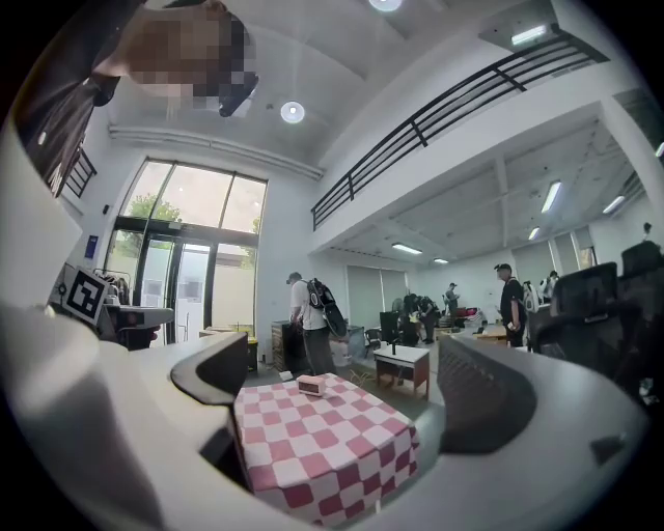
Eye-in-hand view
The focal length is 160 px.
**What's the straight distance from the surface at [281, 166] over to the surface at [232, 270]?**
2.98 metres

**What's the camera depth reading for the surface at [353, 179]?**
2.88 metres

**For my depth test, please say which of the surface at [281, 166] and the surface at [232, 270] is the farther object.**
the surface at [281, 166]

**distance from camera to the surface at [279, 399]?**
0.53 metres

**Find the distance between the surface at [344, 127] and the camera.**
2.98 metres

**Does the gap between the lens and the surface at [352, 130] exceed 6 metres? True or false?**
false

